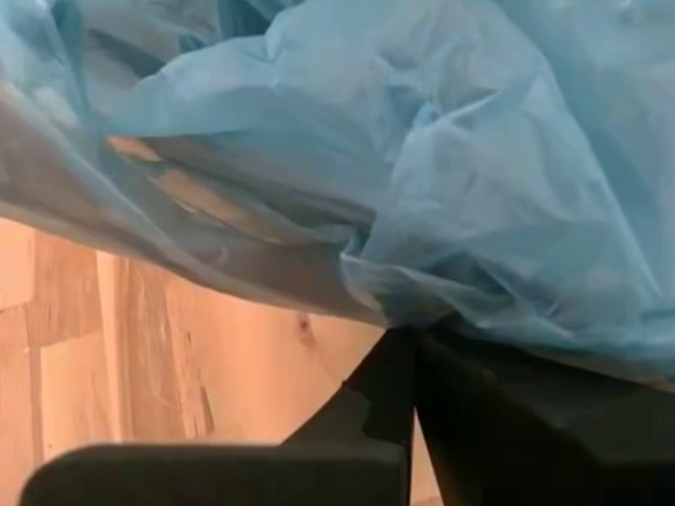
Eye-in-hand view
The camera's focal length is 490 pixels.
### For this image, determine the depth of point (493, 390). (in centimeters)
about 6.3 cm

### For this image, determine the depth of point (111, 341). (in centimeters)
about 31.9 cm

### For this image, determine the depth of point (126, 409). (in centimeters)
about 30.2 cm

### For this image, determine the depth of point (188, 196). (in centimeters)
about 9.5 cm

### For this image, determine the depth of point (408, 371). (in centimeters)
about 8.0 cm

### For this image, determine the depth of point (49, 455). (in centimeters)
about 30.1 cm

